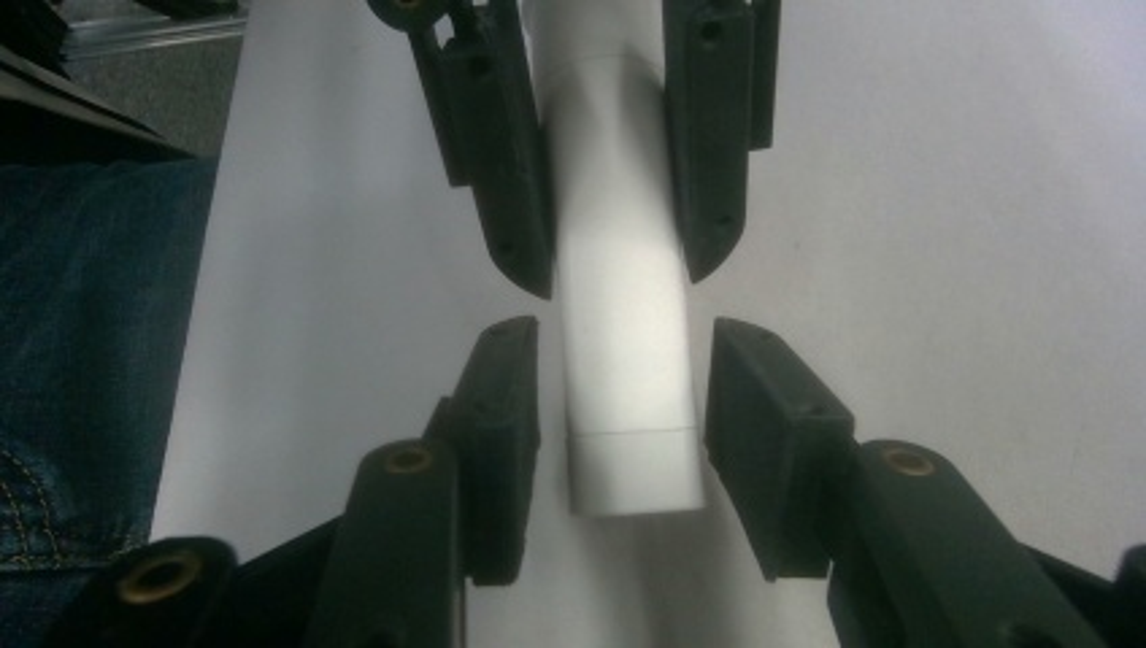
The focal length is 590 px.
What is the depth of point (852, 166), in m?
0.147
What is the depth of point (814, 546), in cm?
6.8
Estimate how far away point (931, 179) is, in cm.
14.4
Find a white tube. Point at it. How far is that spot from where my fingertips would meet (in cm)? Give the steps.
Where the fingertips would meet: at (618, 358), depth ~ 11.2 cm
White tube: at (633, 463), depth ~ 8.3 cm
Forward = object depth - fingertip depth = 8.3 - 11.2 = -2.9 cm
Right of the fingertips ~ 0.0 cm
Down from the fingertips ~ 1.3 cm
Total distance = sqrt(forward**2 + right**2 + down**2) = sqrt((-2.9)**2 + 0.0**2 + 1.3**2) = 3.2 cm
